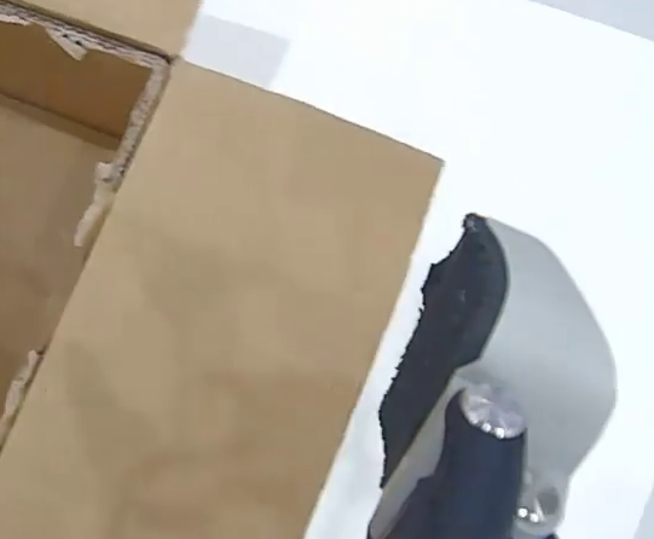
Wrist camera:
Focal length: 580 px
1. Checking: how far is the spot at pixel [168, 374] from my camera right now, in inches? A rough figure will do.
9
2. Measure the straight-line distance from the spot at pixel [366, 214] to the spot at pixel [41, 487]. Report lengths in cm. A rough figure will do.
17
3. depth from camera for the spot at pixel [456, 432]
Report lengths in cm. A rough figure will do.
9
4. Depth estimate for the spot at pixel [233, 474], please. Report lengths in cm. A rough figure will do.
22
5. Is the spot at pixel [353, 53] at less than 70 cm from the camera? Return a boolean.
true
